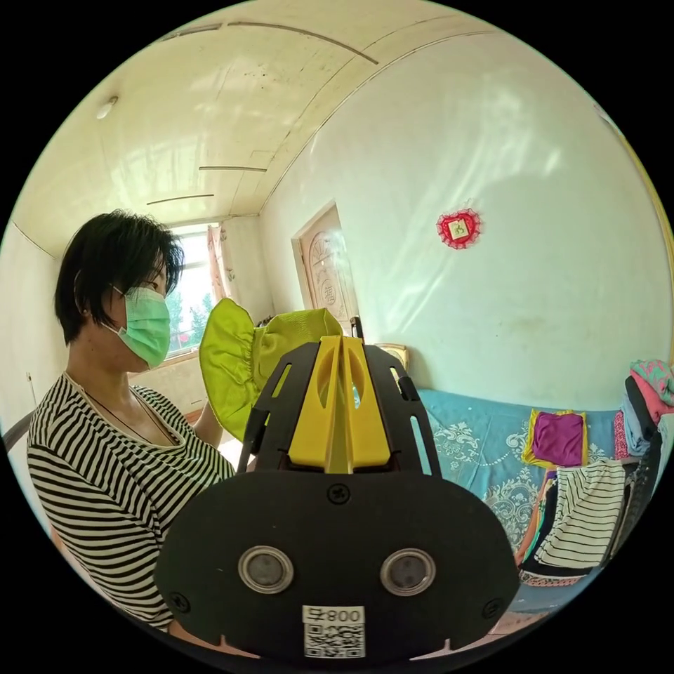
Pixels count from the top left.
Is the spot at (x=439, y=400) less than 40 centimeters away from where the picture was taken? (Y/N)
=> N
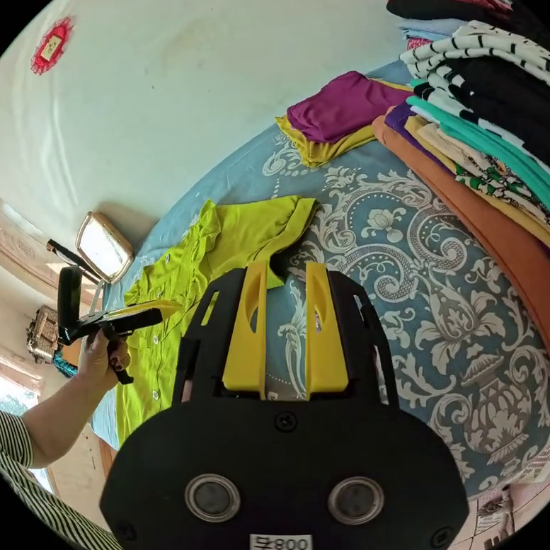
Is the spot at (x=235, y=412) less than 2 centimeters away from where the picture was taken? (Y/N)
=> N
